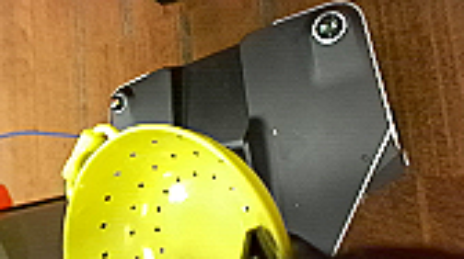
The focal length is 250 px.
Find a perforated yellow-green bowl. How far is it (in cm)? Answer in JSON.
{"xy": [169, 199], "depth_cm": 16.1}
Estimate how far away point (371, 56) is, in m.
0.39
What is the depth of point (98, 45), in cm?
112.9
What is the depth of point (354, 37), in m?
0.40
